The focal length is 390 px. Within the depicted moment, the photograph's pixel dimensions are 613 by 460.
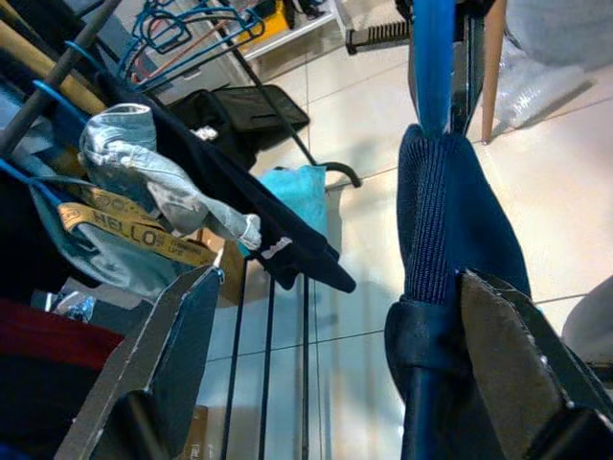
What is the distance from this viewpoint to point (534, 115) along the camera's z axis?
117.2cm

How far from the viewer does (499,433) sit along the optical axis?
0.079 m

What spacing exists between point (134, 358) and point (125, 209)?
1.519 ft

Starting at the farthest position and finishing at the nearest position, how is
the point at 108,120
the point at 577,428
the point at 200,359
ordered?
the point at 108,120, the point at 200,359, the point at 577,428

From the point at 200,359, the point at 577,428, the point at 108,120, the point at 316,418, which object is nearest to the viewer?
the point at 577,428

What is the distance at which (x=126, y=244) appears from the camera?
45.6 cm

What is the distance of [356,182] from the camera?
137.9 cm

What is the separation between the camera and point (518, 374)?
76 millimetres

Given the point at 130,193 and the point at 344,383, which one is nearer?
the point at 130,193

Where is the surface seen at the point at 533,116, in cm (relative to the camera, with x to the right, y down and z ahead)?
(67.0, -33.5, 116.4)

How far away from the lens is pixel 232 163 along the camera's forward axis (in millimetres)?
607

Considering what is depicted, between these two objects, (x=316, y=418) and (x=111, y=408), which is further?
(x=316, y=418)

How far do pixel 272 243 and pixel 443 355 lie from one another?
0.594m

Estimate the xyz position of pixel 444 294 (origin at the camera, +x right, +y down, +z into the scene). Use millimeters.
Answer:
(38, 18, 108)

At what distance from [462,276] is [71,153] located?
0.574 m

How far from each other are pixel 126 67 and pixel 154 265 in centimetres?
39.4

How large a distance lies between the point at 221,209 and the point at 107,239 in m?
0.135

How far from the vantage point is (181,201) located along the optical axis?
0.504 metres

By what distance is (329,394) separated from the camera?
102.0 centimetres

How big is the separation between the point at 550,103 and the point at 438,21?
1.307 m

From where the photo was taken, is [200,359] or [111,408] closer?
[111,408]

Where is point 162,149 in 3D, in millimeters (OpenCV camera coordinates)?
(-218, -119, 585)

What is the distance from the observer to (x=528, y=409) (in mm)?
72
